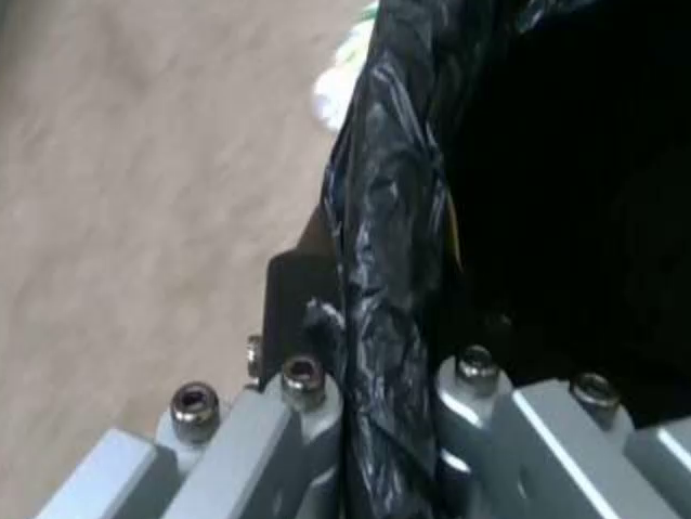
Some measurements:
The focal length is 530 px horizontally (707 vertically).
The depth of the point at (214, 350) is 44.2 cm.
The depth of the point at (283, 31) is 58.3 cm.
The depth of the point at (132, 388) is 43.5 cm.
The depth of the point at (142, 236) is 49.6 cm.
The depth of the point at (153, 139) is 54.2 cm.
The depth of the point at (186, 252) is 48.3 cm.
